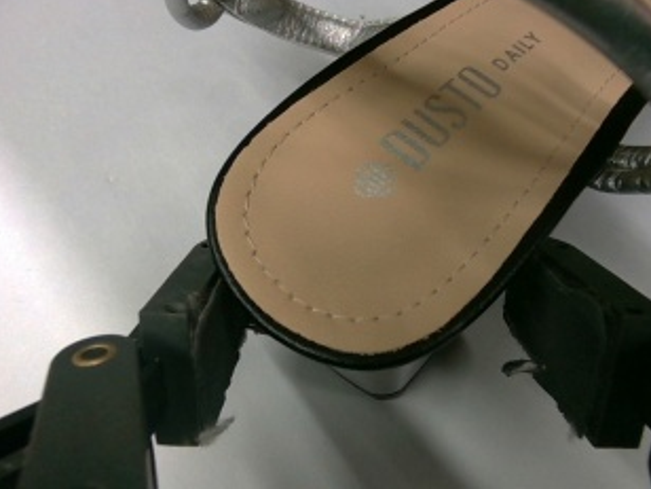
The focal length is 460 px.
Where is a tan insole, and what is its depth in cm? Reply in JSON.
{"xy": [389, 187], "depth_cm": 7.9}
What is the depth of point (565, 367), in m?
0.077
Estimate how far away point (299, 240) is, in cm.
7.4
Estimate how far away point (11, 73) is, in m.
0.160
